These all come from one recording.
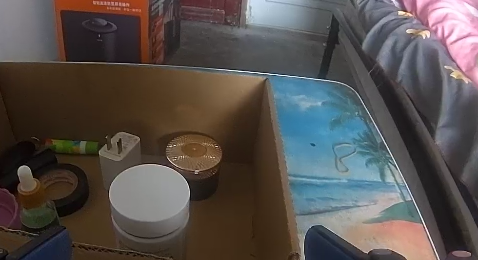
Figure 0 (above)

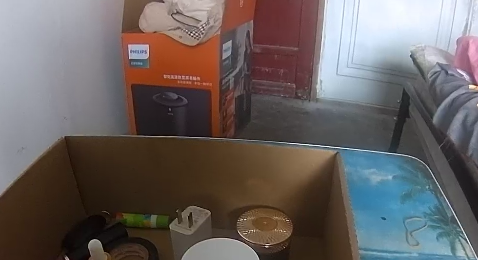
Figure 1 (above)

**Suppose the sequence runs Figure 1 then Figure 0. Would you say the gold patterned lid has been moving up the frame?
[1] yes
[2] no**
[1]

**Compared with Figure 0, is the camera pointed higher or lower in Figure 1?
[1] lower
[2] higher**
[2]

